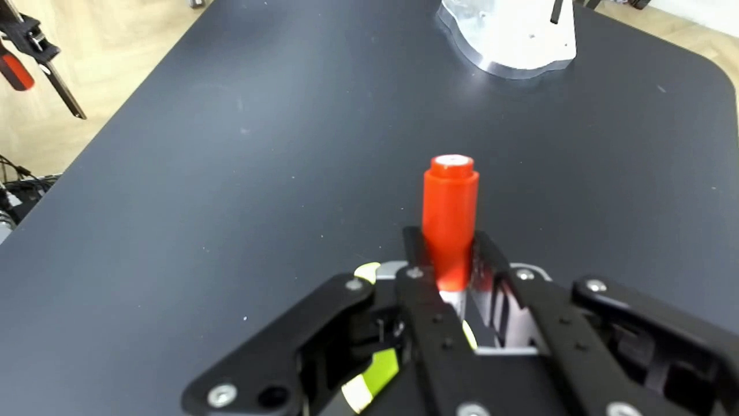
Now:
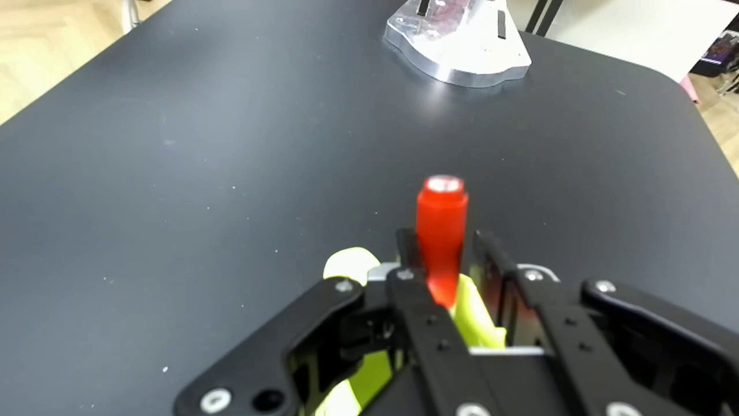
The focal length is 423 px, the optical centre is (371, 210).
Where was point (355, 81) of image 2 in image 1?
[403, 69]
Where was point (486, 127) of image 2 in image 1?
[516, 125]
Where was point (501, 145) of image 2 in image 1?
[524, 146]
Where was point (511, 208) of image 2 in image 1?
[518, 211]
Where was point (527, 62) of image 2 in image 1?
[572, 55]
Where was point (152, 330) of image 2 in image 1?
[236, 290]
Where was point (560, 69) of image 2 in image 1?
[608, 57]
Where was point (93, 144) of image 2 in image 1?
[187, 129]
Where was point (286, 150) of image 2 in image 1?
[337, 142]
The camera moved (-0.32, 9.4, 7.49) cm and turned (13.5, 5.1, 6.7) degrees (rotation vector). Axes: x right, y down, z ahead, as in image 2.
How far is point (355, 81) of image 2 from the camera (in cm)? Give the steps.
Same point in image 1: (403, 69)
Lens distortion: small
Without the rotation = (403, 69) rotated by (-13.5, -5.1, -6.7) degrees = (354, 173)
Parallax in y = 173 - 81 = 92 px
Pixels from centre = 173 - 210 = -37 px
Depth = (focal length * move down - pixels from centre * move ahead) / parallax = (423 * 9.4 - (-37) * 7.49) / 92 = (3976.2 - (-277.13)) / 92 = 4253.33 / 92 = 46.2 cm
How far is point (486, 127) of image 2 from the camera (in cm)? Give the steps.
Same point in image 1: (516, 125)
Lens distortion: small
Without the rotation = (516, 125) rotated by (-13.5, -5.1, -6.7) degrees = (468, 213)
Parallax in y = 213 - 127 = 86 px
Pixels from centre = 213 - 210 = 3 px
Depth = (focal length * move down - pixels from centre * move ahead) / parallax = (423 * 9.4 - 3 * 7.49) / 86 = (3976.2 - 22.47) / 86 = 3953.73 / 86 = 46.0 cm
